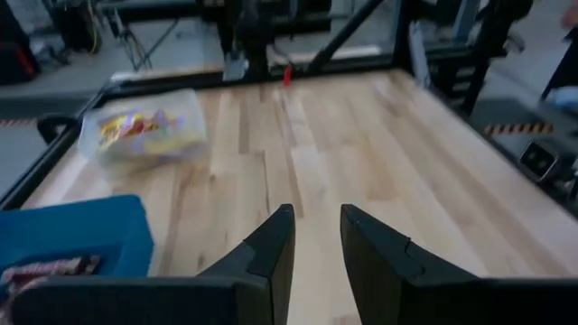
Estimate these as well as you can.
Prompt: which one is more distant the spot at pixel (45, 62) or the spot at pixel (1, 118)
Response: spot at pixel (45, 62)

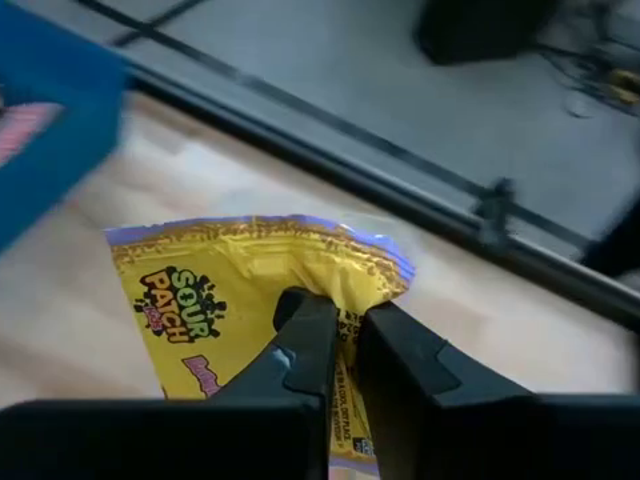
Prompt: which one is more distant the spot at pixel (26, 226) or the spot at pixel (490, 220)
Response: spot at pixel (490, 220)

